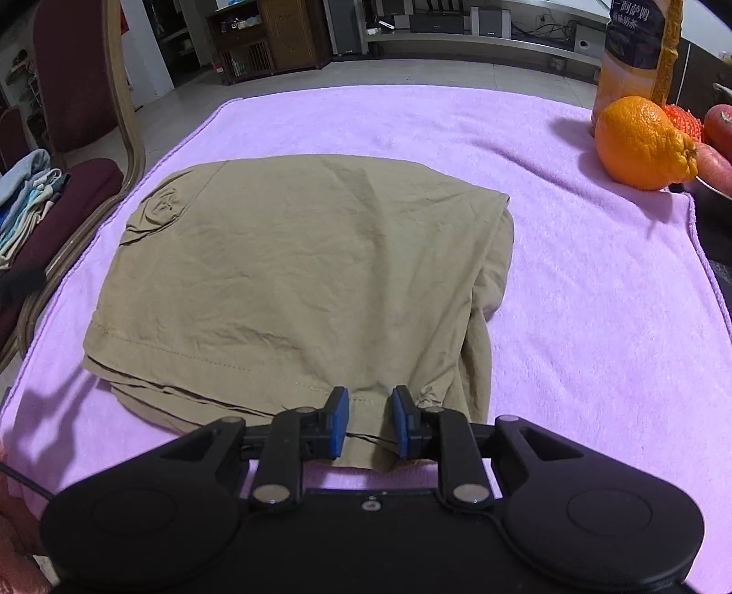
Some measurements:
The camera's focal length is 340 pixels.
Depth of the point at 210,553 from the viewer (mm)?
40 mm
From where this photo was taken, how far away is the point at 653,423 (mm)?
142 mm
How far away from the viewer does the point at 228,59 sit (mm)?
1737 mm
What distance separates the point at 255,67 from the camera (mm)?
1792 mm
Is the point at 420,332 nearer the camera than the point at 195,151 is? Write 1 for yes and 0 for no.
1
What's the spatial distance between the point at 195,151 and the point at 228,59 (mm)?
2214 mm
